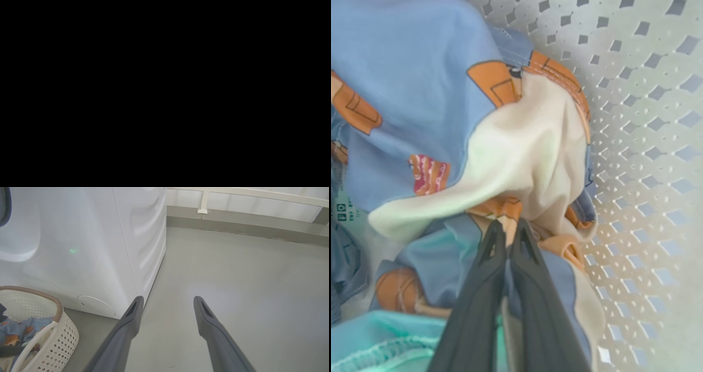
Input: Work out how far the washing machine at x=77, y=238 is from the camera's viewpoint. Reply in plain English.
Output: Roughly 7.2 inches from the viewpoint.
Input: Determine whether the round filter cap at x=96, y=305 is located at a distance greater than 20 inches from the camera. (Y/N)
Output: N
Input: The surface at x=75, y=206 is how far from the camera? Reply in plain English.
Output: Approximately 5.8 inches.
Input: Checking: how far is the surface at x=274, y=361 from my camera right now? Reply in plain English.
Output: About 12.6 inches from the camera.
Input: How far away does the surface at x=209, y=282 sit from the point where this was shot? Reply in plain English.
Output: 20.8 inches or so.
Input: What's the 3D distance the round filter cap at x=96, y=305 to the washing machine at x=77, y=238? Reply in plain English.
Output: It's about 8.2 inches.
